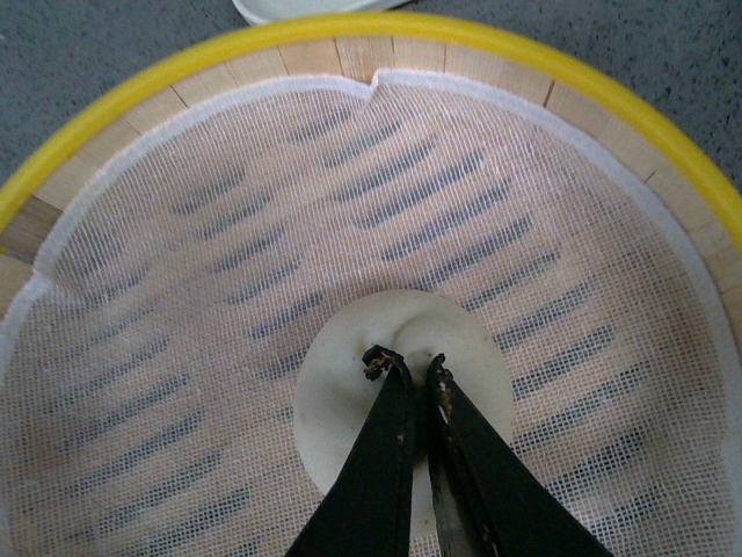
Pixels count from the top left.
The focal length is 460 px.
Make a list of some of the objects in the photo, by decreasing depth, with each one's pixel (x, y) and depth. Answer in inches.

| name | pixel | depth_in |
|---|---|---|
| white mesh steamer cloth | [160, 333] | 5.9 |
| bamboo steamer basket | [699, 197] | 4.2 |
| white round bun | [334, 398] | 3.9 |

